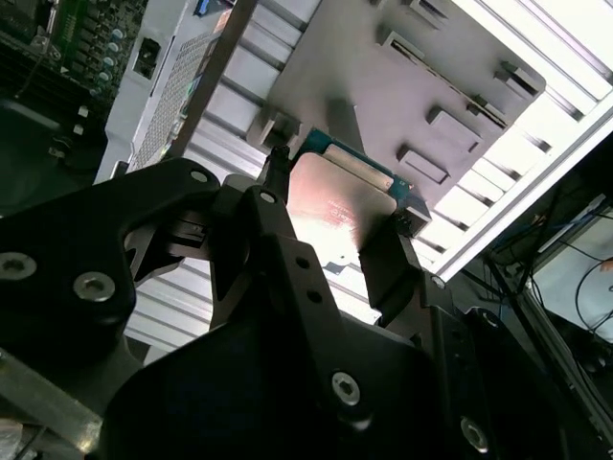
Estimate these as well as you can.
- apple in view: no
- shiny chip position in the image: (331, 207)
